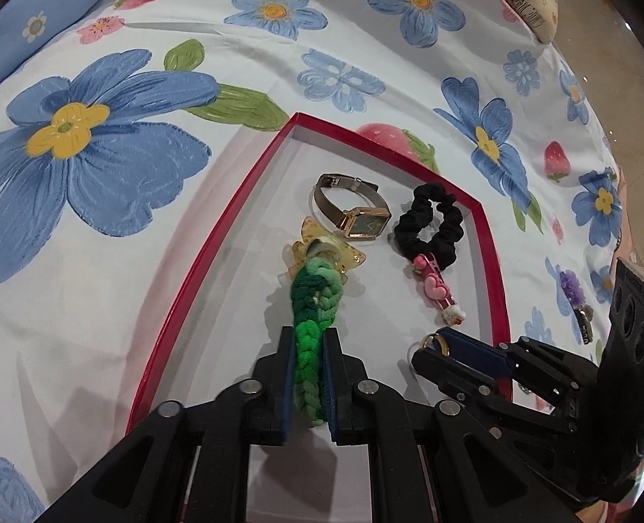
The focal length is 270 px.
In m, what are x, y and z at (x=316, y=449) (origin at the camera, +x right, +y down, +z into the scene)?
(-0.002, 0.093, 0.109)

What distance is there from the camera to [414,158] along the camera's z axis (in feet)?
0.905

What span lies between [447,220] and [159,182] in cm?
22.9

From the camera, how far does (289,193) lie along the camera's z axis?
0.189m

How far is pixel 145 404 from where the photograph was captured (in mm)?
79

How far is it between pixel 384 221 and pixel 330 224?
0.131 ft

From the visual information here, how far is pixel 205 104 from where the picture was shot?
0.191m

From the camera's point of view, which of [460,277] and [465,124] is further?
[465,124]

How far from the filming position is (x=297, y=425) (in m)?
0.112

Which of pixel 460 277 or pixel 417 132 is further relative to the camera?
pixel 417 132

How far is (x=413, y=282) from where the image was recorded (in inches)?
7.53

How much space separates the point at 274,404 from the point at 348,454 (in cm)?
7.6

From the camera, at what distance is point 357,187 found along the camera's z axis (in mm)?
218

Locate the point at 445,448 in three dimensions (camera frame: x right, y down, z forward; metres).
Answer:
(0.033, 0.049, 0.052)

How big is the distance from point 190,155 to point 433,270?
0.634 feet

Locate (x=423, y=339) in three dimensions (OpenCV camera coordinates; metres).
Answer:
(0.069, 0.052, 0.168)

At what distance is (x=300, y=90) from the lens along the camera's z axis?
264 mm

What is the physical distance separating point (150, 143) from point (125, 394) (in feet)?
0.548

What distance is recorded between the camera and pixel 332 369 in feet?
0.291

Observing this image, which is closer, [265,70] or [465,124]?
[265,70]

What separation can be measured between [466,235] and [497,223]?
0.092m

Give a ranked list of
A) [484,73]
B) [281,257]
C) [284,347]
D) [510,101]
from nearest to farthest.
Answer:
1. [284,347]
2. [281,257]
3. [484,73]
4. [510,101]

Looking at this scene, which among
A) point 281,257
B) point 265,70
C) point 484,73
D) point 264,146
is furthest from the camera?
point 484,73
